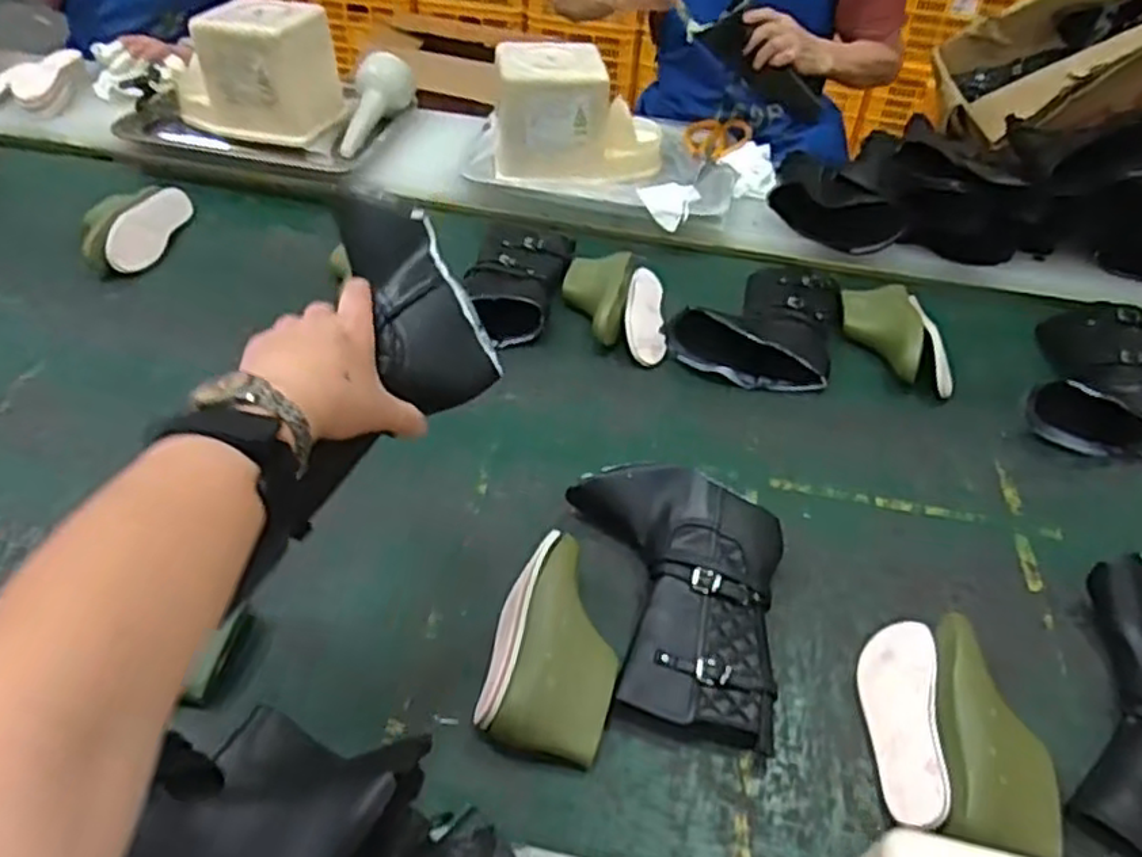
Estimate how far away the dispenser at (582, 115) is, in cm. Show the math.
Endpoints: (495, 127), (659, 128)
True span ≈ 23.3 cm
Span in the image = √((659 - 495)² + (128 - 127)²) = 164 px
Focal length ≈ 820 px
Depth = focal length × true span / span in the image = 820 × 23.3 / 164 = 116.5 cm
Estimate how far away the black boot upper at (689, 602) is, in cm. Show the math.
Endpoints: (680, 466), (680, 728)
True span ≈ 22.7 cm
Span in the image = 728 - 466 = 262 px
Depth = focal length × true span / span in the image = 820 × 22.7 / 262 = 71.0 cm
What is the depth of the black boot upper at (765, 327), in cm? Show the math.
Endpoints: (670, 322), (839, 322)
True span ≈ 21.1 cm
Span in the image = 839 - 670 = 169 px
Depth = focal length × true span / span in the image = 820 × 21.1 / 169 = 102.4 cm
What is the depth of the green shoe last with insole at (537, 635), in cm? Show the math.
Endpoints: (570, 535), (513, 750)
True span ≈ 18.2 cm
Span in the image = √((570 - 513)² + (750 - 535)²) = 222 px
Depth = focal length × true span / span in the image = 820 × 18.2 / 222 = 67.2 cm
